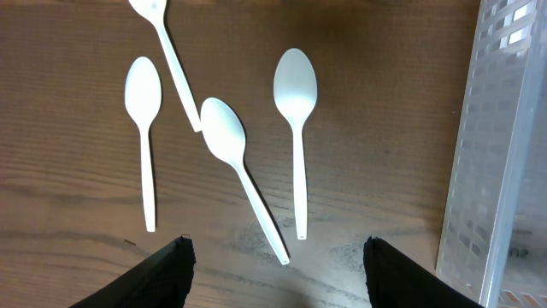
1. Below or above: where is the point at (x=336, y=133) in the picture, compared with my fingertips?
above
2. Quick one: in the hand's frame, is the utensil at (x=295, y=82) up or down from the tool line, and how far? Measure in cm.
up by 2.2
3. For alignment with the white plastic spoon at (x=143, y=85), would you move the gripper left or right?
left
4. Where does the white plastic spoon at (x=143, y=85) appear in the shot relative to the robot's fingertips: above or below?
above
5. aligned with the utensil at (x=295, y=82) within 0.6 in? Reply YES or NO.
NO
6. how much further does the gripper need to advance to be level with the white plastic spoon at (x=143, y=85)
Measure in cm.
19.1
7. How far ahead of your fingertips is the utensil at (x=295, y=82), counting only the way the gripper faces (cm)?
17.2
